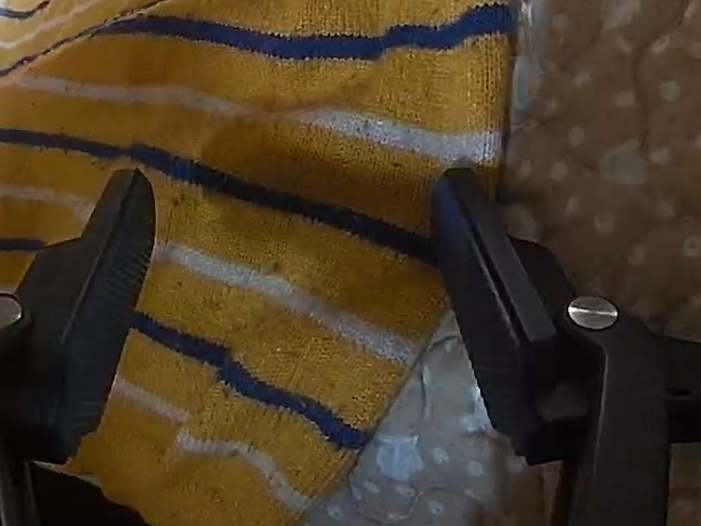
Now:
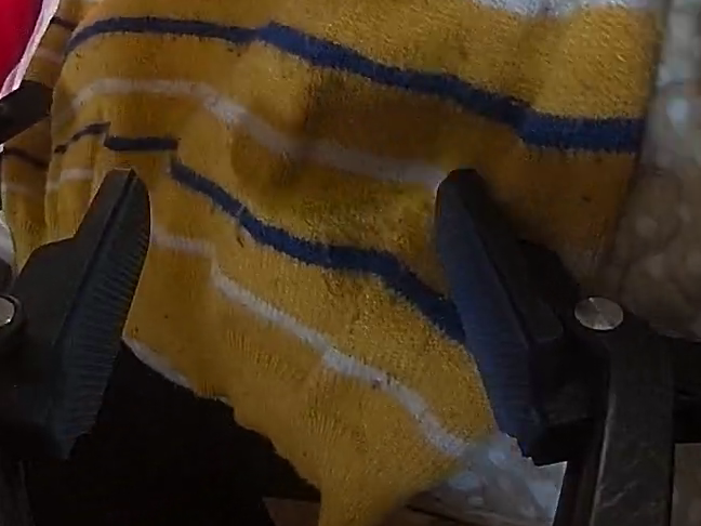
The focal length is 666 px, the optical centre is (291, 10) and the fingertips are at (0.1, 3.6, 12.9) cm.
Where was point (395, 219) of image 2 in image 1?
[241, 312]
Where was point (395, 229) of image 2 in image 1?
[241, 321]
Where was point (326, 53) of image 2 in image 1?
[184, 170]
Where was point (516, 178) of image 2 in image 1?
[355, 277]
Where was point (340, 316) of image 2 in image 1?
[194, 394]
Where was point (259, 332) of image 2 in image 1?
[125, 411]
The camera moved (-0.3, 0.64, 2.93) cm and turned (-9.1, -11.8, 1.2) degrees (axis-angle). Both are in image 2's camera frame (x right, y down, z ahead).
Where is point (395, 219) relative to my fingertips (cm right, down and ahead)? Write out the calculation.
In image 1: (241, 312)
Lens distortion: too large to triangulate
Depth by eye ≈ 13.0 cm
Right of the camera = (x − centre x) × depth ÷ focal length = (395 − 291) × 13.0 ÷ 666 = 2.0 cm
Down from the camera = (y − centre y) × depth ÷ focal length = (219 − 10) × 13.0 ÷ 666 = 4.1 cm
From the fingertips = (right, down, depth) − fingertips = (2.0, 4.1, 13.0) − (0.1, 3.6, 12.9) = (1.9, 0.5, 0.1) cm
Between the fingers? maybe
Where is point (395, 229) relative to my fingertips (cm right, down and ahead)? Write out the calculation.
In image 1: (241, 321)
Lens distortion: too large to triangulate
Depth by eye ≈ 12.8 cm
Right of the camera ≈ 2.1 cm
Down from the camera ≈ 4.4 cm
From the fingertips = (right, down, depth) − fingertips = (2.1, 4.4, 12.8) − (0.1, 3.6, 12.9) = (2.0, 0.8, -0.1) cm
Between the fingers? yes
